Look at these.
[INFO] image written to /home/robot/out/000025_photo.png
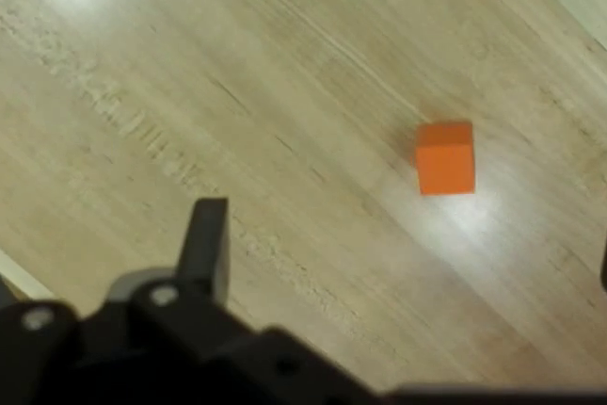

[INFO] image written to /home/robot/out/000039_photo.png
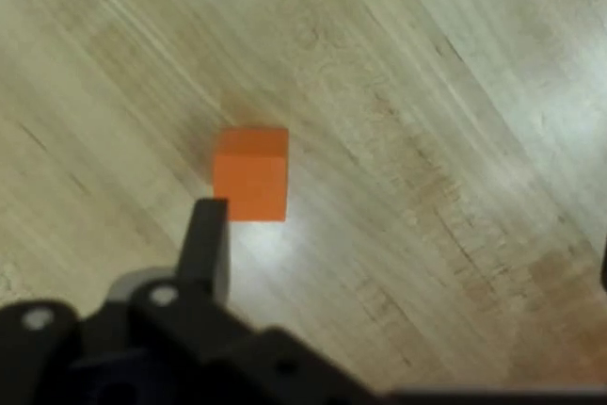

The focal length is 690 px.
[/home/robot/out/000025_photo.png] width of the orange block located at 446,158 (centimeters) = 2.8
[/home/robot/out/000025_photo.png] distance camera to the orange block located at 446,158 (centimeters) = 31.9
